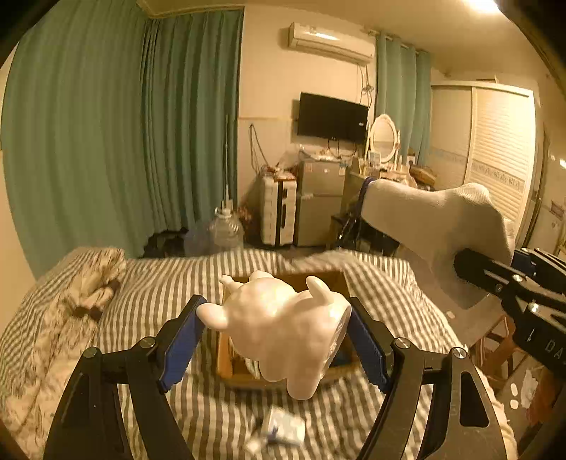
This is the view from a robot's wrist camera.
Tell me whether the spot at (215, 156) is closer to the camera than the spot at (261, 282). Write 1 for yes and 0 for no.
0
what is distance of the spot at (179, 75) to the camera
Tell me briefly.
Looks like 1.47 m.
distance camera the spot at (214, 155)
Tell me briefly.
About 1.94 m.
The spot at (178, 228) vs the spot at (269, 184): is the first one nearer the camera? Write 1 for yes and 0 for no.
0
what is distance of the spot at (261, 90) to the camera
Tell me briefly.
1.67 m or so.
